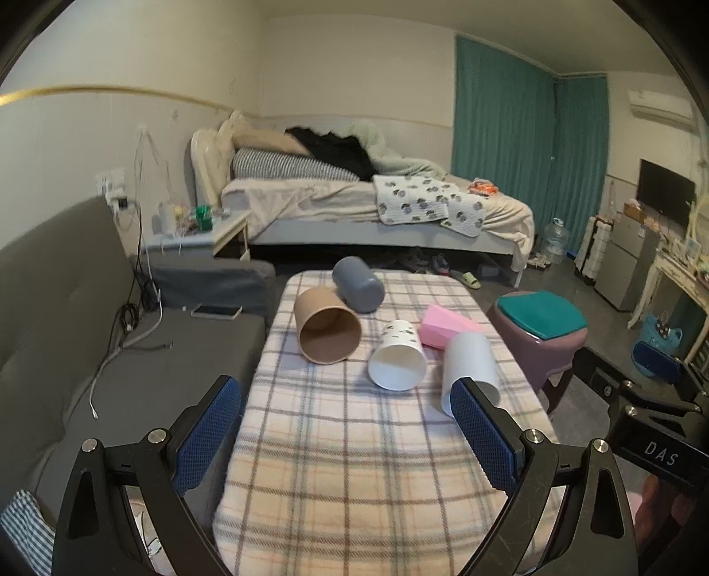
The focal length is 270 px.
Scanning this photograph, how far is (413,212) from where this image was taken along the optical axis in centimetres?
142.0

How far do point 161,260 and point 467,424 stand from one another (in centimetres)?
100.2

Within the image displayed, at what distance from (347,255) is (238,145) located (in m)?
1.08

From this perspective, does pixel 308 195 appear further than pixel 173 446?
Yes

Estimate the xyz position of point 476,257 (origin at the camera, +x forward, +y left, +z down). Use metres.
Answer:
(1.943, -1.038, -0.360)

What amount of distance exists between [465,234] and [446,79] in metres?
2.18

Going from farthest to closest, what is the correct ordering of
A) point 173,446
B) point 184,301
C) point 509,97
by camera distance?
point 509,97
point 184,301
point 173,446

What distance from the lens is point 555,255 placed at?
2173mm

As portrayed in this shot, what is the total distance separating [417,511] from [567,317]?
0.68 meters

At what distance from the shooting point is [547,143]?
91.89 inches

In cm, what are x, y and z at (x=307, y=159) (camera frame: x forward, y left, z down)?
(149.4, 22.2, -87.8)

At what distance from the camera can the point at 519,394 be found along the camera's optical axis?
0.31 meters

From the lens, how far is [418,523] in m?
0.18

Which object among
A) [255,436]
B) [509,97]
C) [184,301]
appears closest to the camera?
[255,436]

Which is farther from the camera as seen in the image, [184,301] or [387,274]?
[184,301]

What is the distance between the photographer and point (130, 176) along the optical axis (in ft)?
2.51

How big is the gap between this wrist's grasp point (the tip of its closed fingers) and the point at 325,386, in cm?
21.8

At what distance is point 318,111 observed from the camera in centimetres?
229.9

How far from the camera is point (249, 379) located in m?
0.64

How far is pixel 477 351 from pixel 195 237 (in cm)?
104.9

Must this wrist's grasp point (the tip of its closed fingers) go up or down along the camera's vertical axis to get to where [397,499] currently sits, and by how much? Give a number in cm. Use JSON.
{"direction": "down", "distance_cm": 15.2}

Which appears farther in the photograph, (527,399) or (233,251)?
(233,251)

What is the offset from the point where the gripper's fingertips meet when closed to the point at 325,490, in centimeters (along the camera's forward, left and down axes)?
(8.6, 1.7, 14.4)

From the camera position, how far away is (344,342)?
1.296 ft

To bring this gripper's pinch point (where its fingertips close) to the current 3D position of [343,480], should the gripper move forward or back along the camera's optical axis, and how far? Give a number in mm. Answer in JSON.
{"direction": "forward", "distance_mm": 95}

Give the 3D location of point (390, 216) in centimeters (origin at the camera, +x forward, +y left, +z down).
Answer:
(142.9, -25.7, -47.7)

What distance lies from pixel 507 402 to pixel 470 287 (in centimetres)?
147.8
